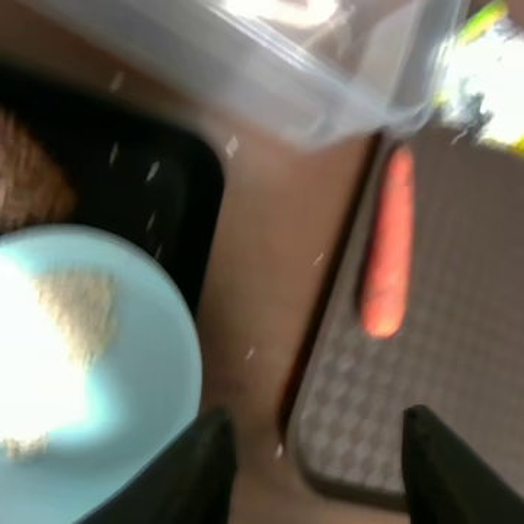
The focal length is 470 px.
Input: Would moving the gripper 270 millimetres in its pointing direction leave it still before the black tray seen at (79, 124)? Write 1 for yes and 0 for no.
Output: 0
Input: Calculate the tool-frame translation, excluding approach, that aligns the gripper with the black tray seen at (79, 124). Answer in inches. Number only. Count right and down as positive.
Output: -4.9, -1.1
